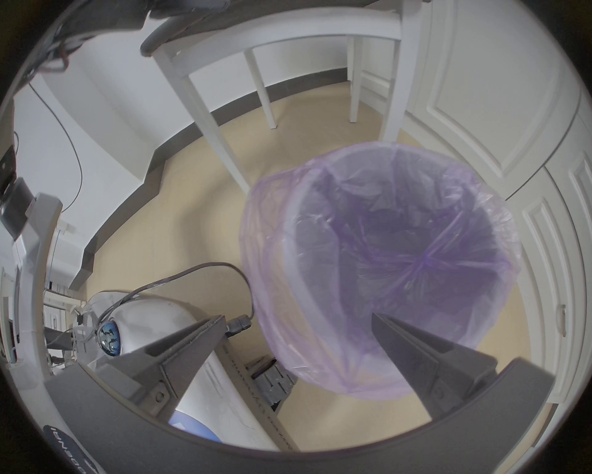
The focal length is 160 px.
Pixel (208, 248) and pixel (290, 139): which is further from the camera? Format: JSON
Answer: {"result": "pixel (290, 139)"}
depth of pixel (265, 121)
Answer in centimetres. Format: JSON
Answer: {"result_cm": 63.1}
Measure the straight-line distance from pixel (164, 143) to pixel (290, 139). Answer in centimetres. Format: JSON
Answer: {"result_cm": 70.5}
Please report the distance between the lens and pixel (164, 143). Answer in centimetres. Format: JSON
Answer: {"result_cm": 62.6}
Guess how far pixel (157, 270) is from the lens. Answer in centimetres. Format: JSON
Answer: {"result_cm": 44.9}
